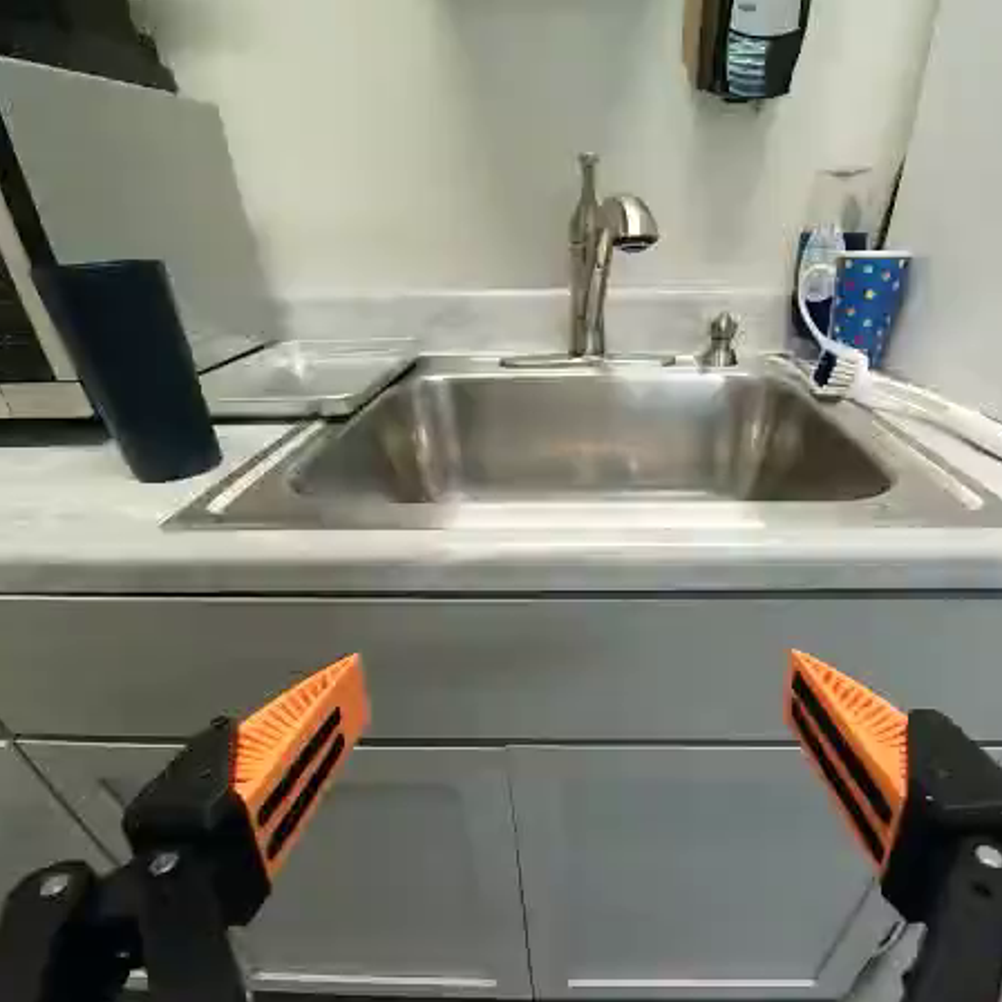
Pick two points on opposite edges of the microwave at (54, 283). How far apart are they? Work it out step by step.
Actual size ≈ 30.8 cm
Endpoints: (54, 68), (54, 417)
Size in the image = 417 - 68 = 349 px
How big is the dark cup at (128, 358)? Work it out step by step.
Actual size ≈ 16.8 cm
Endpoints: (99, 264), (167, 479)
Size in the image = √((167 - 99)² + (479 - 264)²) = 225 px
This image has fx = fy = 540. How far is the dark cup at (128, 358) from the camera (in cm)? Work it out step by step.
Distance from the camera = focal length · actual size / size in the image = 540 · 16.8 / 225 = 40.3 cm
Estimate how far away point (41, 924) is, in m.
0.092
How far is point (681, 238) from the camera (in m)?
0.804
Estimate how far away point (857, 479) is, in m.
0.496
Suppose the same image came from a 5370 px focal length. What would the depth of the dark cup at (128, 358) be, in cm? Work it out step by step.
Distance from the camera = focal length · actual size / size in the image = 5370 · 16.8 / 225 = 401.0 cm
